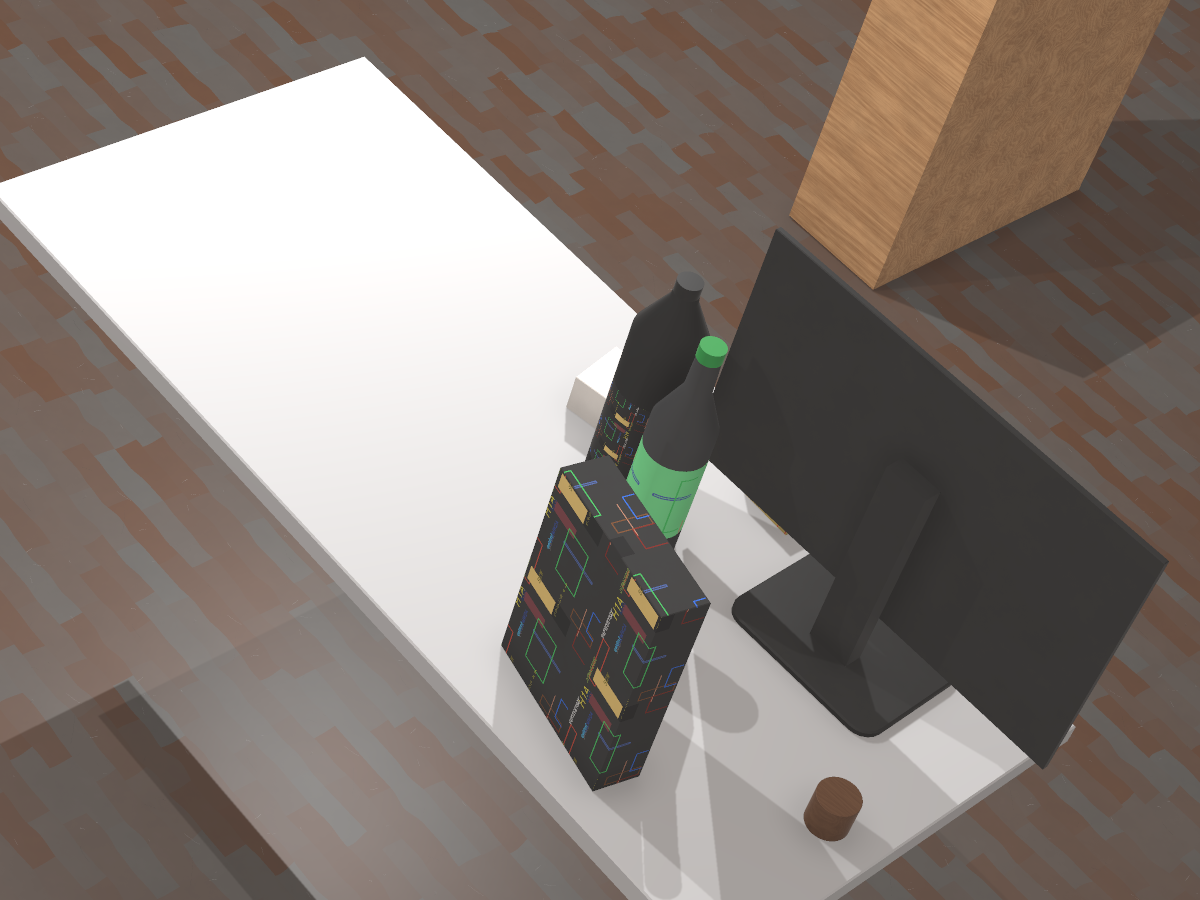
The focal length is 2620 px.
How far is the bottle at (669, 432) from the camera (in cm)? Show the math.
True span ≈ 7.4 cm
Edge pixels: (647, 424), (712, 449)
Span in the image = √((712 − 647)² + (449 − 424)²) = 70 px
Distance = focal length × true span ÷ span in the image = 2620 × 7.4 ÷ 70 = 277.0 cm
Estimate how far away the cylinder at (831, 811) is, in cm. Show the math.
True span ≈ 6.4 cm
Edge pixels: (819, 837), (847, 780)
Span in the image = √((847 − 819)² + (837 − 780)²) = 64 px
Distance = focal length × true span ÷ span in the image = 2620 × 6.4 ÷ 64 = 262.0 cm
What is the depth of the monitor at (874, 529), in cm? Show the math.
True span ≈ 53.2 cm
Edge pixels: (714, 391), (1081, 708)
Span in the image = √((1081 − 714)² + (708 − 391)²) = 485 px
Distance = focal length × true span ÷ span in the image = 2620 × 53.2 ÷ 485 = 287.4 cm
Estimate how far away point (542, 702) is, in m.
2.703
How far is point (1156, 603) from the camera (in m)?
4.165
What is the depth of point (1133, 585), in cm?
252.7
